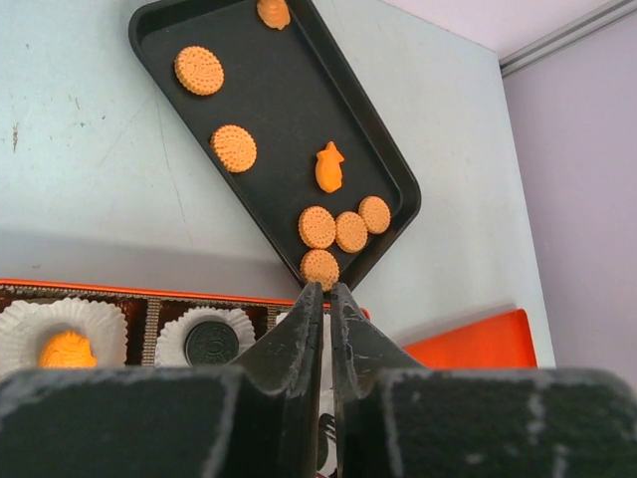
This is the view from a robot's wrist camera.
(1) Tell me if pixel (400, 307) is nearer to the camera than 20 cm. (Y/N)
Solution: N
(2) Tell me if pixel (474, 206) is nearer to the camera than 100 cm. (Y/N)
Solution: Y
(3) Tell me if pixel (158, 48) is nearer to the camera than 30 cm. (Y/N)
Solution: N
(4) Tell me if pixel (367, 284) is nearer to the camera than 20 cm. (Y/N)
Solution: N
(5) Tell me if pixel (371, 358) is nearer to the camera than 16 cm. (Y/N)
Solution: Y
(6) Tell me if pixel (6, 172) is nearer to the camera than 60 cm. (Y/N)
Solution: Y
